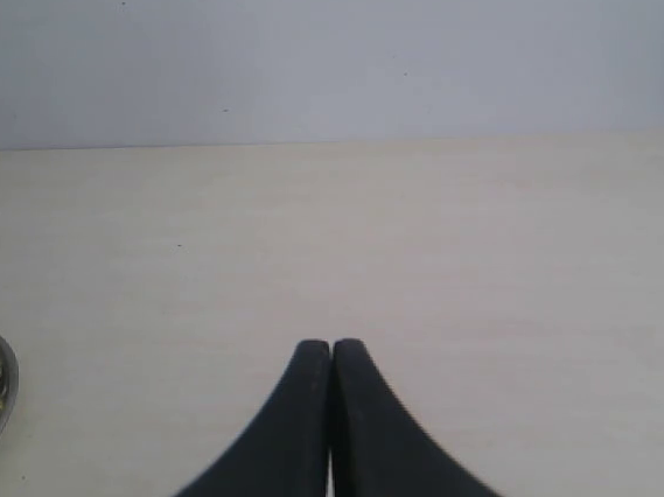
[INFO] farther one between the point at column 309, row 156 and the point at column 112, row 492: point at column 309, row 156
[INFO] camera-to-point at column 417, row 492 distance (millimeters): 68
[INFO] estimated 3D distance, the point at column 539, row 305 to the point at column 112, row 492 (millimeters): 303
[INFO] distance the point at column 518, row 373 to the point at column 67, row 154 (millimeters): 547
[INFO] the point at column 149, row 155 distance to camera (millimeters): 657
